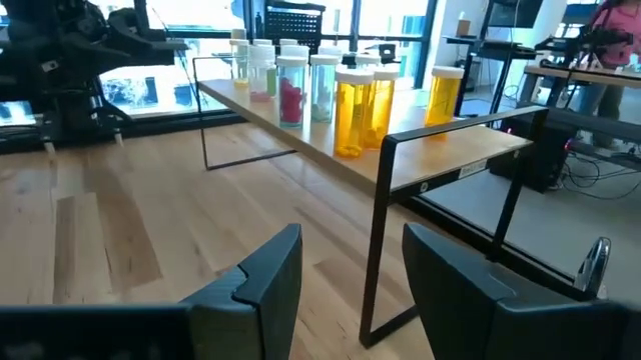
Prompt: What depth would a depth sensor at the camera report for the spot at 271,300? Roughly is fine.
Response: 0.07 metres

Prompt: I want the one farther from the camera, the spot at 428,143 or the spot at 196,24.
Response: the spot at 196,24

Prompt: Tell me the distance between the camera and the spot at 66,296. Roughly is fine.
Response: 0.29 metres

Prompt: How far does the spot at 136,295 lie from the point of view of this shot? Roughly is fine.
Response: 0.30 metres

Prompt: Relative to the camera, is the spot at 218,24 farther off than the spot at 206,250?
Response: yes

Prompt: Any idea how far the spot at 196,24 is from the spot at 428,143? Roughly is fine.
Response: 3.63 metres

